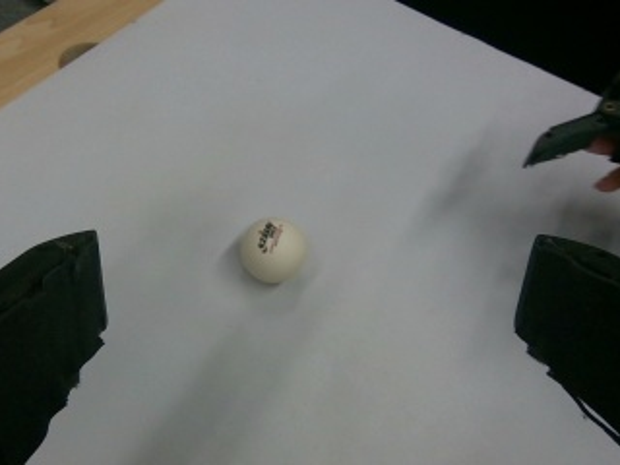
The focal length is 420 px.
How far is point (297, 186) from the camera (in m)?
0.307
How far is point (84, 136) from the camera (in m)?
0.309
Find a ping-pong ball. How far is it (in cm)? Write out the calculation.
Location: (272, 245)
Edges: (250, 228), (295, 273)
Size in the image = sqrt((295 - 250)^2 + (273 - 228)^2) = 64 px
Physical size ≈ 3.7 cm
Depth = focal length * physical size / size in the image = 420 * 3.7 / 64 = 24.3 cm
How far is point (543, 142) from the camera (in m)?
0.236
